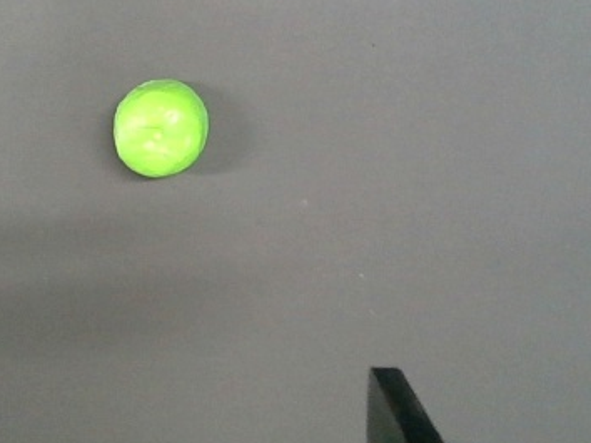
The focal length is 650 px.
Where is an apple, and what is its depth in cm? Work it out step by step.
Location: (161, 127)
Edge pixels: (112, 128), (209, 128)
Size in the image = 209 − 112 = 97 px
True size ≈ 7.6 cm
Depth = focal length × true size ÷ size in the image = 650 × 7.6 ÷ 97 = 50.9 cm
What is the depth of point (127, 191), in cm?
56.8
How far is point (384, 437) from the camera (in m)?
0.135
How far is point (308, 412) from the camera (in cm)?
61.4
